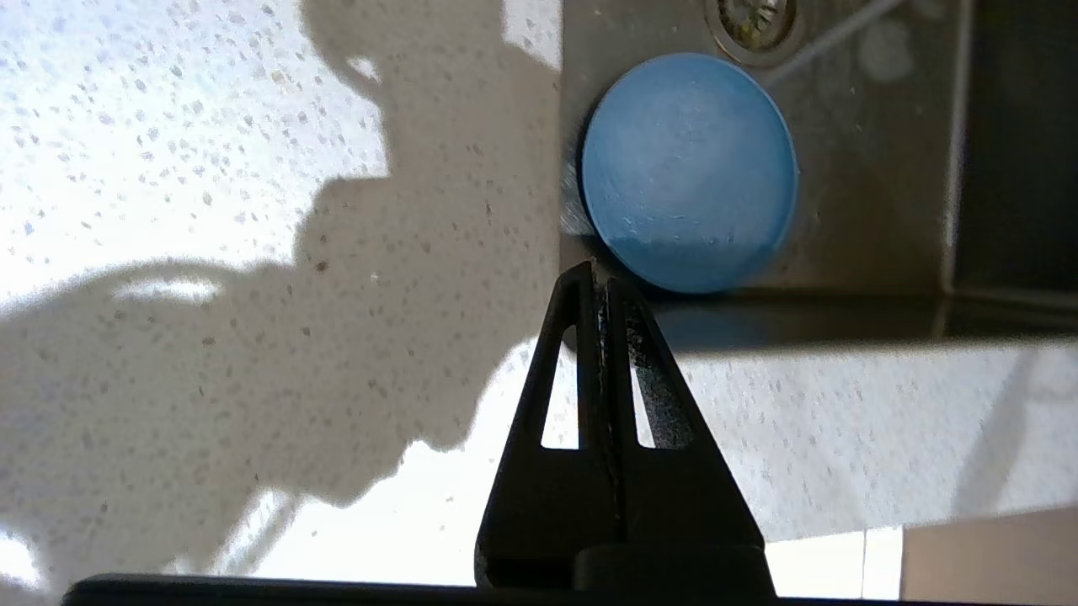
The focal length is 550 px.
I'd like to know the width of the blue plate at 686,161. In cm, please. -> 20.2 cm
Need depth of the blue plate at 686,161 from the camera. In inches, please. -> 18.5 in
